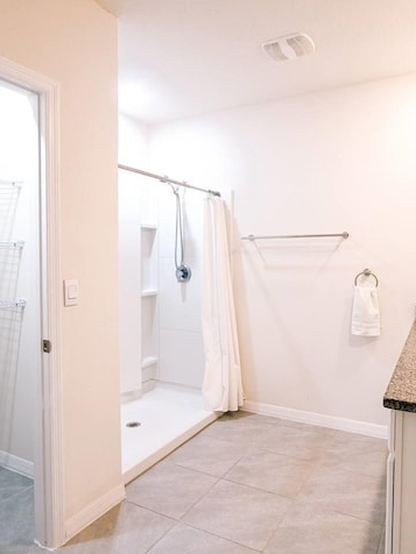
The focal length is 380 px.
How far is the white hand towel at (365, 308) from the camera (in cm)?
260.5
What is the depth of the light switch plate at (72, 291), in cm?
169.9
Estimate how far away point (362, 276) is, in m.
2.699
